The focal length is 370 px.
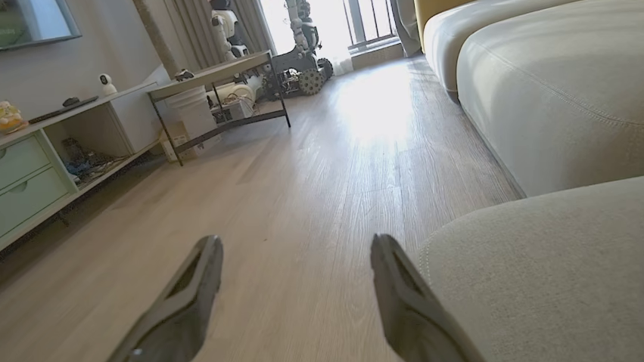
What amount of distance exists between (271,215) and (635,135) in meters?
1.000

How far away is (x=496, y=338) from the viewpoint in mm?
246

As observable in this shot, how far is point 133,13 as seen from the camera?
9.248ft

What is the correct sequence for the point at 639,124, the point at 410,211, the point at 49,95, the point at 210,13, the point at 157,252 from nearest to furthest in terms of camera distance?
the point at 639,124 < the point at 410,211 < the point at 157,252 < the point at 49,95 < the point at 210,13

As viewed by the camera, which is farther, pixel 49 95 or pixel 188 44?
pixel 188 44

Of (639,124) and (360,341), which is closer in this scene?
(639,124)

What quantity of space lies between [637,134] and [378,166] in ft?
3.068

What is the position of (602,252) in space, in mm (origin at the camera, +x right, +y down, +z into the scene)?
(192, 50, 271)

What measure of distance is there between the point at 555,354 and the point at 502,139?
2.483 feet

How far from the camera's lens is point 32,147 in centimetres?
154.1

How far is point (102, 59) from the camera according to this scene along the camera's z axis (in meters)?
2.435

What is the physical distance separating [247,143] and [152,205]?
2.372ft

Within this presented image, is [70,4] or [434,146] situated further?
[70,4]

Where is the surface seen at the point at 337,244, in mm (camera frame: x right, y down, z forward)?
(39, 173, 1021)

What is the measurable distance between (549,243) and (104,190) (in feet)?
8.242

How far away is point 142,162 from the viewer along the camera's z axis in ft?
8.491

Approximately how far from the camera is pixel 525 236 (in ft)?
1.047

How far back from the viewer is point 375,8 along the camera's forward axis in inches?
140.05

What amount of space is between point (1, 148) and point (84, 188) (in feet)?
1.288

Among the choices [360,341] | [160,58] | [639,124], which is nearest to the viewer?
[639,124]

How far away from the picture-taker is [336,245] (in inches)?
39.91

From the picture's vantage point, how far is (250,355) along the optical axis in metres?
0.740

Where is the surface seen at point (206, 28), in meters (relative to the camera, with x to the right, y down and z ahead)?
(-1.071, -1.408, 3.415)
